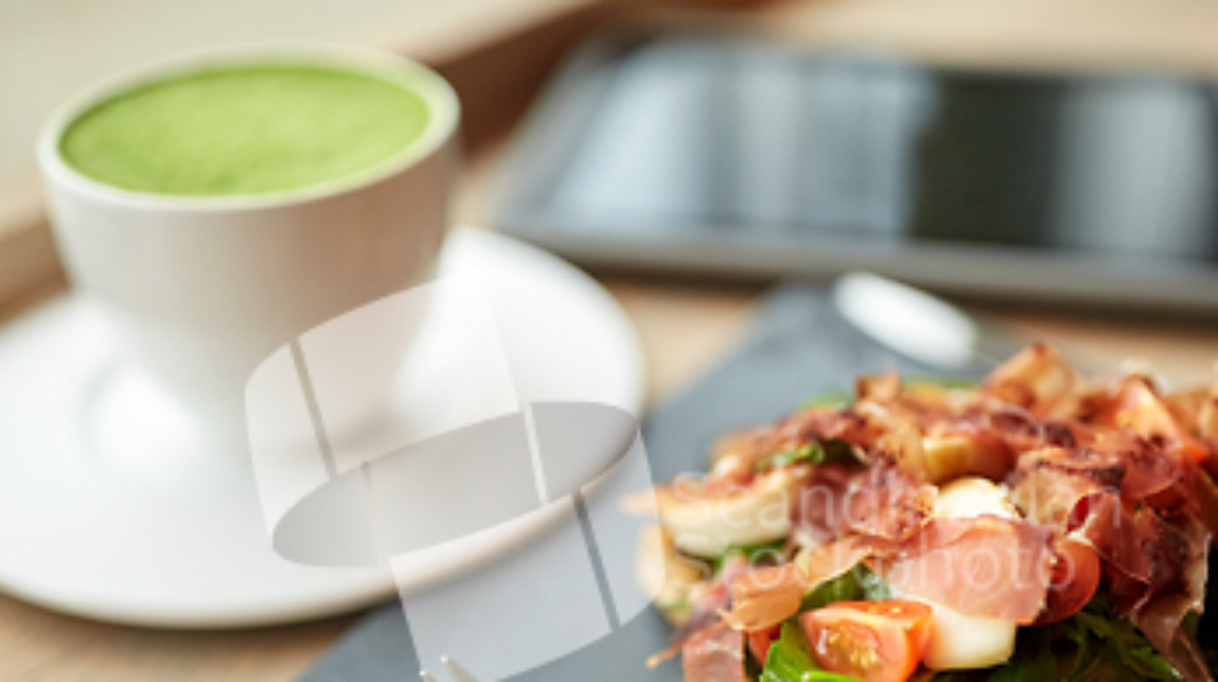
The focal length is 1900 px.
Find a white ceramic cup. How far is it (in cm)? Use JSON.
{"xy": [253, 243], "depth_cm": 39.1}
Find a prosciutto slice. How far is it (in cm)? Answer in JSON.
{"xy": [981, 568], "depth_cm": 32.8}
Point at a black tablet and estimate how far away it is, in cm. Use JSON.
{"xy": [904, 176], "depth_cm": 55.4}
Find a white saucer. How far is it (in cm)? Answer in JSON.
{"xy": [166, 484], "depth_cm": 42.2}
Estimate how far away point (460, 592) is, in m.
0.395
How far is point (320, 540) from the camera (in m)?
0.405
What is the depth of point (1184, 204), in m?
0.536
